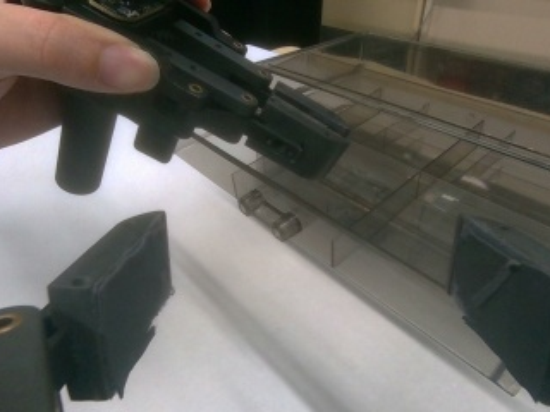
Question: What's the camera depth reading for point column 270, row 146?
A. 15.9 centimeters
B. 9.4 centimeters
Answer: A. 15.9 centimeters

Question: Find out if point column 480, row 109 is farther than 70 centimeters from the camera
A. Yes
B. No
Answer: B. No

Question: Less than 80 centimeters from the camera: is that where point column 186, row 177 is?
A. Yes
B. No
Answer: A. Yes

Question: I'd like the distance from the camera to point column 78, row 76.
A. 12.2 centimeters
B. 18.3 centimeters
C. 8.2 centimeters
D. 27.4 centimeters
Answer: A. 12.2 centimeters

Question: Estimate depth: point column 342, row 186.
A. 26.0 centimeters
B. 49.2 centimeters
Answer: A. 26.0 centimeters

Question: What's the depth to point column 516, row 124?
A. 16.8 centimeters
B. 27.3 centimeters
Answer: B. 27.3 centimeters

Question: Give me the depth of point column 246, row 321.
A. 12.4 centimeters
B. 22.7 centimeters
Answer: B. 22.7 centimeters

